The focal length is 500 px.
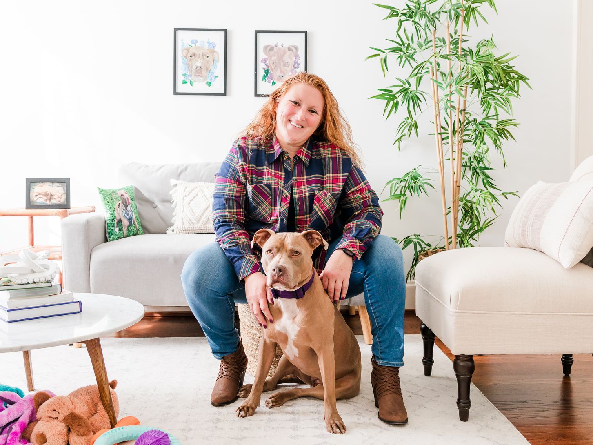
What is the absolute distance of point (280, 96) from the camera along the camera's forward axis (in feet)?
5.93

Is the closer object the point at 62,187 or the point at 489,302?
the point at 489,302

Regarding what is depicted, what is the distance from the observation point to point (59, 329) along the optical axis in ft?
4.30

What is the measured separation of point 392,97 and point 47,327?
216 centimetres

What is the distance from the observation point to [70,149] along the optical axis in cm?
320

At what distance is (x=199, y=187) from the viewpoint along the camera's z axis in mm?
2827

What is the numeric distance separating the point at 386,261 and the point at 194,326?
1547mm

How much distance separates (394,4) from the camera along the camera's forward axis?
10.3 feet

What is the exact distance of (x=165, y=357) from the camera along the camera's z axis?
7.40 feet

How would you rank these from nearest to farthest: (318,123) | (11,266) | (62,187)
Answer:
(11,266)
(318,123)
(62,187)

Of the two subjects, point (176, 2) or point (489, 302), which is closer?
point (489, 302)

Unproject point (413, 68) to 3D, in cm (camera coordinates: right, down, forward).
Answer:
(69, -90, 291)

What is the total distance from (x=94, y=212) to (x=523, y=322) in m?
2.30

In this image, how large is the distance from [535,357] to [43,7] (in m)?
3.39

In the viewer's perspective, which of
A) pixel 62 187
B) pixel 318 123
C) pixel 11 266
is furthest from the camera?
pixel 62 187

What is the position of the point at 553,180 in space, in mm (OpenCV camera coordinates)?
(1673, -272, 3216)

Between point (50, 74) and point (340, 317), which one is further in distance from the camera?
point (50, 74)

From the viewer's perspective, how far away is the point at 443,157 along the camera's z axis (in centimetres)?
308

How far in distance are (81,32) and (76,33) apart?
0.03 metres

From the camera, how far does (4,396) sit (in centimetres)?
148

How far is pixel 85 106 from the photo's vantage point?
318 centimetres

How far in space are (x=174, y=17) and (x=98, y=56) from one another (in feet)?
1.74

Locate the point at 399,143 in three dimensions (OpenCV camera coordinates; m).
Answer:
(0.66, -0.50, 3.18)
